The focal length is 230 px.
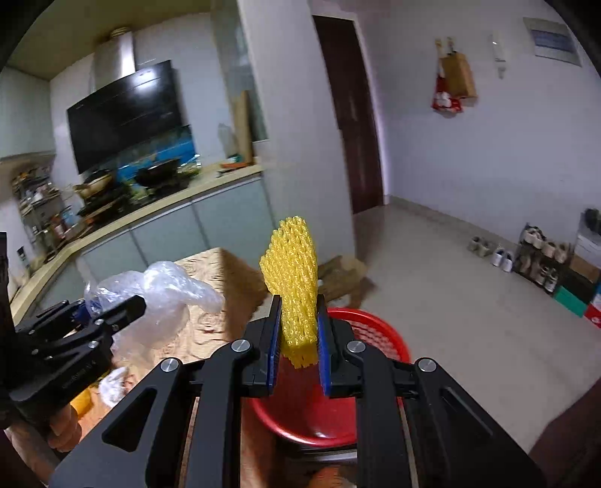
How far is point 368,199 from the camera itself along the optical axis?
2282mm

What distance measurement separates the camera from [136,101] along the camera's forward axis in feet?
3.318

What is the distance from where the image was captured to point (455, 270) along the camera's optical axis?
1.247 metres

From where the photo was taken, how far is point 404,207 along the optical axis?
7.121 ft

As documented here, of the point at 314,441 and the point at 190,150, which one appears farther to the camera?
the point at 190,150

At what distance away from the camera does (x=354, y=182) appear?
7.032 ft

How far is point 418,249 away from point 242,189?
4.163 feet

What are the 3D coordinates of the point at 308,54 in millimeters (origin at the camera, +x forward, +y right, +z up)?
(736, 43, 819)

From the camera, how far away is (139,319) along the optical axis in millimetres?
145

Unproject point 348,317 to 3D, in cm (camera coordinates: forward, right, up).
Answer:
(32.9, 7.4, -10.7)

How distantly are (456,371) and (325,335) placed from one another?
104.5 cm

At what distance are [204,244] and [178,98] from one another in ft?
3.321

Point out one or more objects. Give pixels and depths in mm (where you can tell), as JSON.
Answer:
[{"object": "plastic bag", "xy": [162, 297], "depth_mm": 161}, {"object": "red basket", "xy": [379, 330], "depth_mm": 296}, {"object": "yellow foam net", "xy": [293, 274]}]

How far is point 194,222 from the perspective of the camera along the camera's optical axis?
1.088 m

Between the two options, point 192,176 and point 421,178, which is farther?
point 421,178

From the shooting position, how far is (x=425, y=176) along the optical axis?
1.783m

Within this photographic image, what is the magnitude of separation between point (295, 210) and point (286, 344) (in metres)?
0.932

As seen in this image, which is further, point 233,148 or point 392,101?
point 392,101
